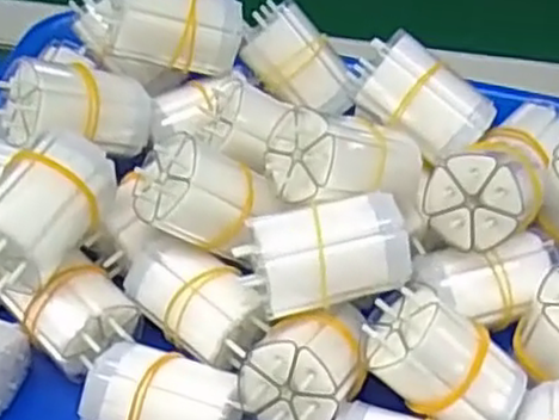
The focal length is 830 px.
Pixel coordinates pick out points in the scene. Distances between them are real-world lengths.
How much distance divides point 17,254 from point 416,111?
0.178 metres

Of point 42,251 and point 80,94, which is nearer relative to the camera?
point 42,251

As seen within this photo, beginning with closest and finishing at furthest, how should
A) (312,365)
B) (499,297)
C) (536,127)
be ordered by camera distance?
(312,365) → (499,297) → (536,127)

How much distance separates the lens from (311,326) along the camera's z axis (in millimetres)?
316

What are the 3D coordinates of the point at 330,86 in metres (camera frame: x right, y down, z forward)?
(0.025, -0.060, 0.407)

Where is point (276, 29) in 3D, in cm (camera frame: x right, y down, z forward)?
(-0.1, -8.7, 40.5)

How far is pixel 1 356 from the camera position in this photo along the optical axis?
0.329m

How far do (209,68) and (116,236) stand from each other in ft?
0.327

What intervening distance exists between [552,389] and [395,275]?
0.243 feet

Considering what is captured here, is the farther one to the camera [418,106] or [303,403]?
[418,106]

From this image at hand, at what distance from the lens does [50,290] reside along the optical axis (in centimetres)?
33.5

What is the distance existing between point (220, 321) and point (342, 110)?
0.433 ft

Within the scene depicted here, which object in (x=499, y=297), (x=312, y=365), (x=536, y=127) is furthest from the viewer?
(x=536, y=127)

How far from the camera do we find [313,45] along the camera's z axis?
0.404 metres

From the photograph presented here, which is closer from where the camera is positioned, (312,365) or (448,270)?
(312,365)

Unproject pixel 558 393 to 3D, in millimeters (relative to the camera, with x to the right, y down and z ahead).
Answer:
(106, 69, 308)

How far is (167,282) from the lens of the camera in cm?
34.4

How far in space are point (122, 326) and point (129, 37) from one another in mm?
136

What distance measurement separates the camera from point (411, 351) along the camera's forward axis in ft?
0.955

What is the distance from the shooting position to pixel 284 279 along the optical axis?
306mm

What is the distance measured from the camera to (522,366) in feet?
1.052

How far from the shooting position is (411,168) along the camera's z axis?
1.174 ft

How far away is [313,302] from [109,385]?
0.273 ft
